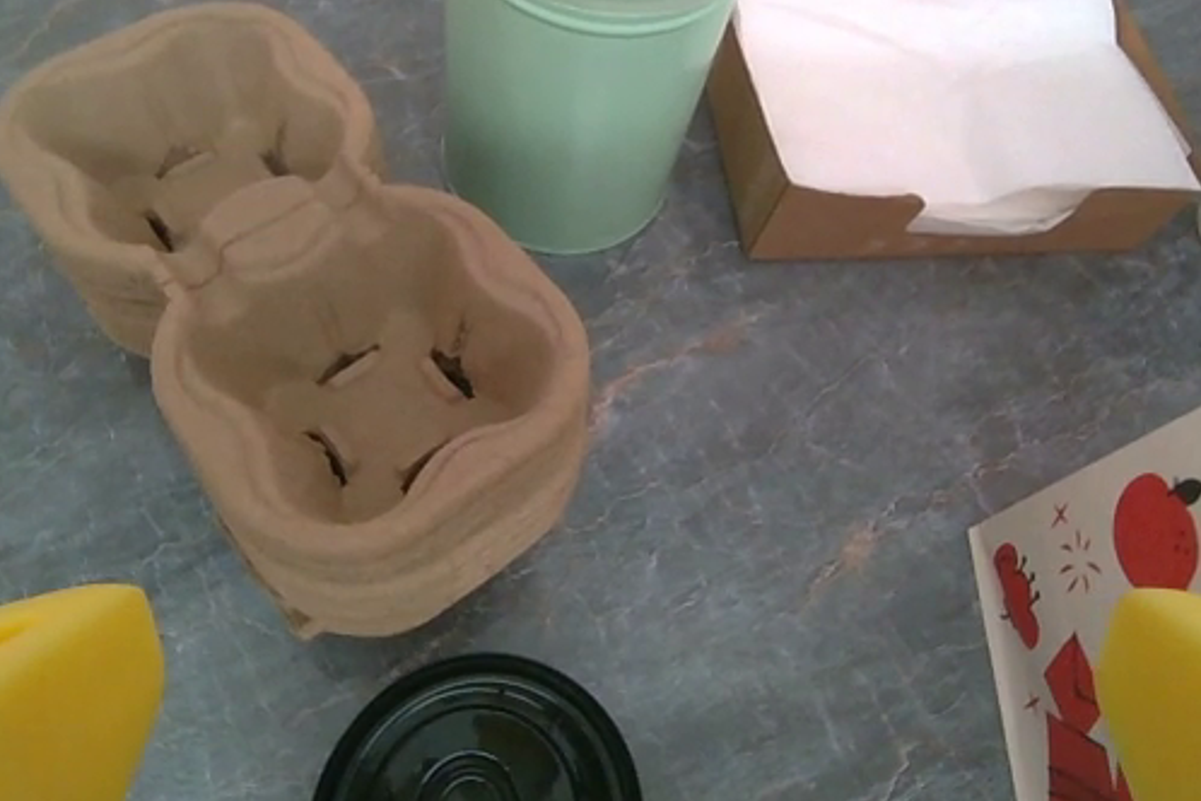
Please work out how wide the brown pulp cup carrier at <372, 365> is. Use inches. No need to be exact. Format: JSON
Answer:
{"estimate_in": 4}
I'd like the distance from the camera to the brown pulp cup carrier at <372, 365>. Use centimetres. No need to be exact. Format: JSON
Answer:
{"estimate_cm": 30}
